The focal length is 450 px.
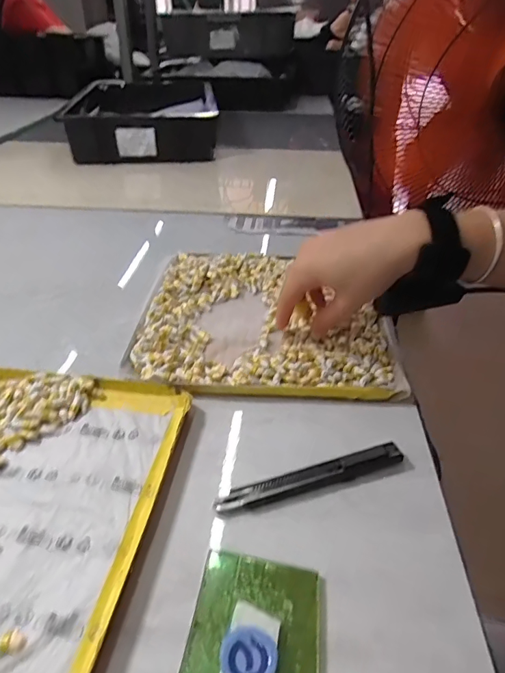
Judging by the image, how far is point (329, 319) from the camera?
1.246 ft

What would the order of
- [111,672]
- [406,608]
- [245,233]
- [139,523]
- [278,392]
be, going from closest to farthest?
[111,672]
[406,608]
[139,523]
[278,392]
[245,233]

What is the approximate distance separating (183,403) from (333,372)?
12.6 centimetres

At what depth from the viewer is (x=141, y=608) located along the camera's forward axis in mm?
242

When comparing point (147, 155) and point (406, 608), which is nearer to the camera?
point (406, 608)

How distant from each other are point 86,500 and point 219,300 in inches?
10.00

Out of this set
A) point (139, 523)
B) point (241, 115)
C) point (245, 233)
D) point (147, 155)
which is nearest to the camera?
point (139, 523)

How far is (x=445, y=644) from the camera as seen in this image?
0.741ft

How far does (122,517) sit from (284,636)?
4.61 inches

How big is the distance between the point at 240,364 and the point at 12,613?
0.229m

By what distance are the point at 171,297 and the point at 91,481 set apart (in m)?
0.217

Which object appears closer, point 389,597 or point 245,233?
point 389,597

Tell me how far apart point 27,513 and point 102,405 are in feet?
0.324

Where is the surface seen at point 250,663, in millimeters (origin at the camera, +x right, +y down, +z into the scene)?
(-1, 156, 216)

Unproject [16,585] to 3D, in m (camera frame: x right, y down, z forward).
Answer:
(-0.130, 0.137, 0.250)

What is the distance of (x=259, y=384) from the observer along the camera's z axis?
368mm

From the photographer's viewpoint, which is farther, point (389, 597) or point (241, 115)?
point (241, 115)

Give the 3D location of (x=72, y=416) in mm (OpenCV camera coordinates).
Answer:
(-138, 62, 348)

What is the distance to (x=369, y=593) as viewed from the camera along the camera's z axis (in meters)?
0.249

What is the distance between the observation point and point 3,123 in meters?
1.402

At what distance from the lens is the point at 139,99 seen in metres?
1.116

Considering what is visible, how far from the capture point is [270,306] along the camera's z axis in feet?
1.578

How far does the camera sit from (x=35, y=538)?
0.890 feet
